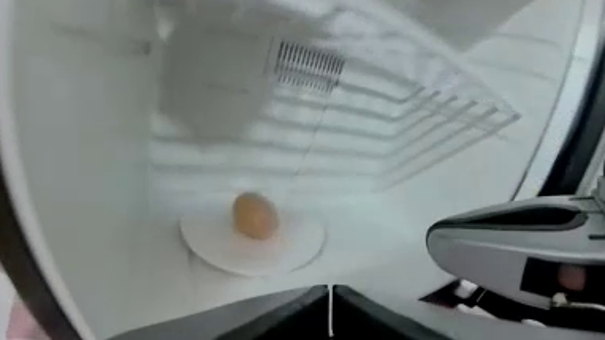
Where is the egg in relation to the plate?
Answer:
The egg is on the plate.
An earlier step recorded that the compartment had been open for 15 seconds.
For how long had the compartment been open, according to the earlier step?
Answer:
15 seconds
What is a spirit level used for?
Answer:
A spirit level is used to check whether a surface is perfectly horizontal or vertical.
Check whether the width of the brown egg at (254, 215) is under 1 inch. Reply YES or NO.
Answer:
NO
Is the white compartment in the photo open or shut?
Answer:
It is open, since its inside can be seen.
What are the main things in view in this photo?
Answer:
The photo shows an egg, a white plate, a white wire rack, a ridged white interior and parts of a grey and black gripper.
